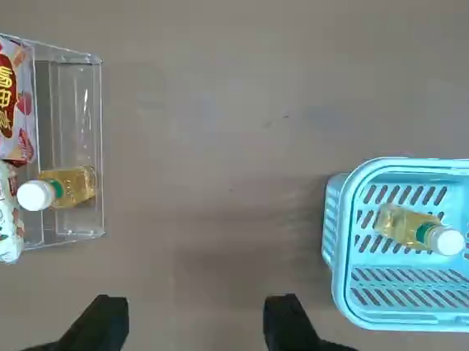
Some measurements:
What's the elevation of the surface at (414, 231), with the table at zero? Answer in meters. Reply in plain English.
Measured up from the table, the surface at (414, 231) is at 0.113 m.
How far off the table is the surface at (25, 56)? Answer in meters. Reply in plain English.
The surface at (25, 56) is 0.092 m above the table.
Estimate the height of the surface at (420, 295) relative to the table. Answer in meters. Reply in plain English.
Relative to the table, the height of the surface at (420, 295) is 0.116 m.
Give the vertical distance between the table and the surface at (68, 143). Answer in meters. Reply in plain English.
Measured up from the table, the surface at (68, 143) is at 0.000 m.
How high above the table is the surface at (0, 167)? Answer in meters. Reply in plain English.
Measured up from the table, the surface at (0, 167) is at 0.152 m.
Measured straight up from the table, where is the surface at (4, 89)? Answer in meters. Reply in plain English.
Measured up from the table, the surface at (4, 89) is at 0.134 m.
